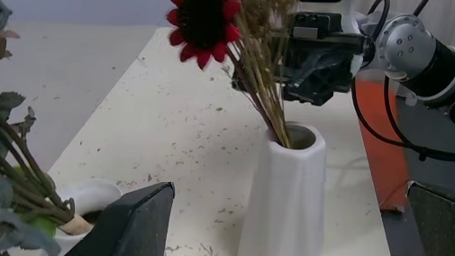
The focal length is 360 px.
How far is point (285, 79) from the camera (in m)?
0.255
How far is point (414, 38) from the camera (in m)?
0.340
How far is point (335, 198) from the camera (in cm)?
39.2
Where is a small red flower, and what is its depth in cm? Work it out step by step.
Pixel: (203, 16)
Opposite edges: (167, 14), (233, 16)
Size in pixels = √((233 − 167)² + (16 − 14)²) = 66 px
True size ≈ 3.2 cm
Depth = focal length × true size ÷ size in pixels = 360 × 3.2 ÷ 66 = 17.5 cm
